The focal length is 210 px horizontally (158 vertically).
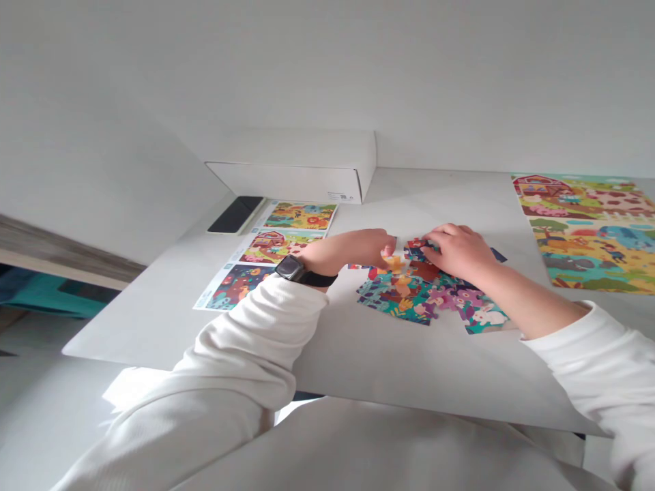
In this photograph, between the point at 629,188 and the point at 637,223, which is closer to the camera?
the point at 637,223

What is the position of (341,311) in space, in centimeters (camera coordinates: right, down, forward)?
(2.4, 15.1, 37.2)

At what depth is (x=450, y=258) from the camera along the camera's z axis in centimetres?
30.0

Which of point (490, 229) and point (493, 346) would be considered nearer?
point (493, 346)

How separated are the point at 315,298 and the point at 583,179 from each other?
0.81m

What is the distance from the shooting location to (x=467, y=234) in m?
0.30

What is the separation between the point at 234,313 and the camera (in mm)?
295

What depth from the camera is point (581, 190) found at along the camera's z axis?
42.6 cm

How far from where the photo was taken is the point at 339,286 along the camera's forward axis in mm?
403

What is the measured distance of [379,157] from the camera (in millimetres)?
671

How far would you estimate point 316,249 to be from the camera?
0.30m

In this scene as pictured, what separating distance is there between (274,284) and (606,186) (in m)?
0.86

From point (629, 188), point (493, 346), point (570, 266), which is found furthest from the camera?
point (629, 188)

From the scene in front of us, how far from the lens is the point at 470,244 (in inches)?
11.23

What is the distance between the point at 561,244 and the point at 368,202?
45.1 cm

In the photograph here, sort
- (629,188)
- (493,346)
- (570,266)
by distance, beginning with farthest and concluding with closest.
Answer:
(629,188) → (570,266) → (493,346)

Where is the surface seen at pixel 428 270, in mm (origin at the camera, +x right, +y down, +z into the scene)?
(188, 63, 371)

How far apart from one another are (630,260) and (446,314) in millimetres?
416

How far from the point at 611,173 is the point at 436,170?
0.68 metres

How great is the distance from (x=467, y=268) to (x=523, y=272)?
171 mm

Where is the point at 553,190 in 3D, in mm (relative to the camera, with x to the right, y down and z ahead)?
(585, -196, 445)

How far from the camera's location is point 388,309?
1.136ft
